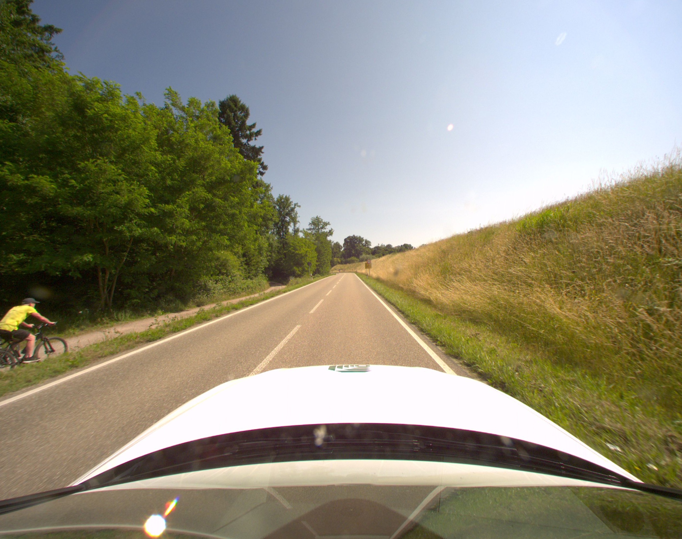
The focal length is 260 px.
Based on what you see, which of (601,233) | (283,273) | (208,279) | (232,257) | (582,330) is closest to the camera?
(582,330)

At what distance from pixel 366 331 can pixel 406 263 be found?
22686 mm

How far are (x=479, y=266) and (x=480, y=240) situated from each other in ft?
18.5

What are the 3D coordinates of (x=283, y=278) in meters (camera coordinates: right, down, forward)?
(-15.06, 2.48, 61.46)

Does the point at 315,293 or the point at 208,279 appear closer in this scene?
the point at 315,293

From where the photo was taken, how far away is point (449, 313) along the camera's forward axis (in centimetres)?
848

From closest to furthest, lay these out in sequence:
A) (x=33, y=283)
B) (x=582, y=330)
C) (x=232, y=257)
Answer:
1. (x=582, y=330)
2. (x=33, y=283)
3. (x=232, y=257)

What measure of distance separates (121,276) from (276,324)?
11946 mm

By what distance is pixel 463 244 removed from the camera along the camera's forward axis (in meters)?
19.5

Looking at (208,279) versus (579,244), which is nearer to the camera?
(579,244)

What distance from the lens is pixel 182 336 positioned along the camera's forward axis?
6.09 meters

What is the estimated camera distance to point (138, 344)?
5386mm

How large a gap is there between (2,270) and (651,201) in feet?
76.6

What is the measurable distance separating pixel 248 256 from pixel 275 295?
2341cm

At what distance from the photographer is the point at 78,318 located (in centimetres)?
1143

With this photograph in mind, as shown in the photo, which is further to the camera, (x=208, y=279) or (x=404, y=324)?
(x=208, y=279)

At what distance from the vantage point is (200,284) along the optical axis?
2041 centimetres

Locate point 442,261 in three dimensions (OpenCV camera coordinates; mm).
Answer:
(6965, -417, 18271)

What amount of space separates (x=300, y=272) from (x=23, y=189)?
40.9m

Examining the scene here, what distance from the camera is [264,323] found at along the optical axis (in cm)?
745

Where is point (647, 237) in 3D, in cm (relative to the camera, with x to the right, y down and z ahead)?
(709, -71, 599)

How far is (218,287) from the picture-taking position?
22592 mm

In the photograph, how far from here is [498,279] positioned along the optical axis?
29.3ft
